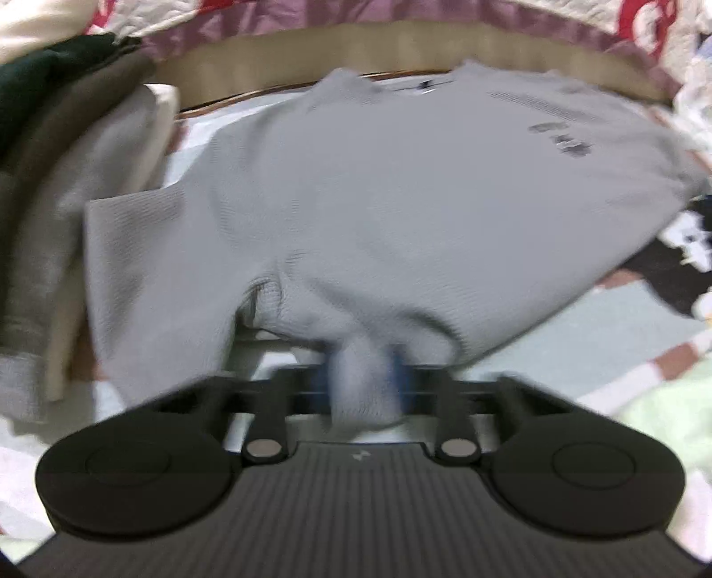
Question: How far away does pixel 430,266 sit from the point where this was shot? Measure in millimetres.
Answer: Measured from the camera, pixel 430,266 is 182 mm away.

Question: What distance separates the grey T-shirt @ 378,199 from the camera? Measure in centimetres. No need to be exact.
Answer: The camera is separated from the grey T-shirt @ 378,199 by 22 cm.

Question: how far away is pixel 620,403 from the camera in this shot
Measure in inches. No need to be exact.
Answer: In camera coordinates, pixel 620,403 has a depth of 5 in.

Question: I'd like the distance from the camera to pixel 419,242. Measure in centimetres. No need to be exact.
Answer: Measured from the camera, pixel 419,242 is 19 cm away.

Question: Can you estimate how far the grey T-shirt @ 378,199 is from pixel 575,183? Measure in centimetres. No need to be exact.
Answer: The distance separating pixel 575,183 and the grey T-shirt @ 378,199 is roughly 17 cm.

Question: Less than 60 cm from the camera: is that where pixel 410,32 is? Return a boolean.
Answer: true

